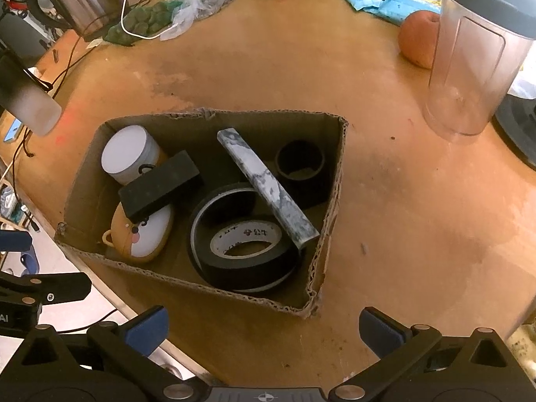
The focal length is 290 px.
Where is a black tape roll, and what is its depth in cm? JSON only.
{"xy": [304, 176], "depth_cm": 22.1}
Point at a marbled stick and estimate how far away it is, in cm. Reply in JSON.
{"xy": [287, 211], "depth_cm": 18.9}
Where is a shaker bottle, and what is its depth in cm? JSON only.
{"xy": [471, 95], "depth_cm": 18.0}
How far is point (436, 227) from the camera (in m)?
0.224
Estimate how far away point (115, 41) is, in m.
0.436
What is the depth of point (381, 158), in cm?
25.6
